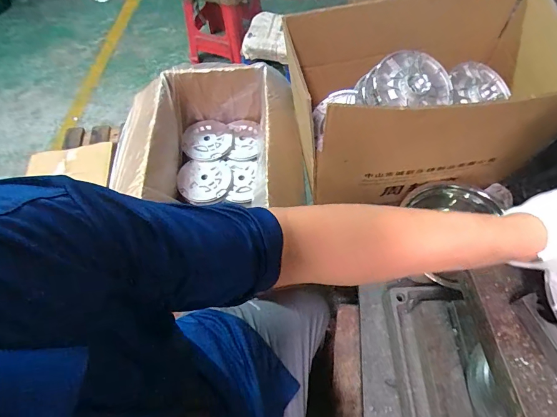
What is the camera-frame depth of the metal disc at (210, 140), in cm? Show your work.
Edges: (181, 141), (233, 140)
Actual size across the view: about 14.1 cm
Size in the image = sqrt((233 - 181)^2 + (141 - 140)^2) = 52 px
Focal length: about 360 px
Depth = focal length * actual size / size in the image = 360 * 14.1 / 52 = 97.6 cm
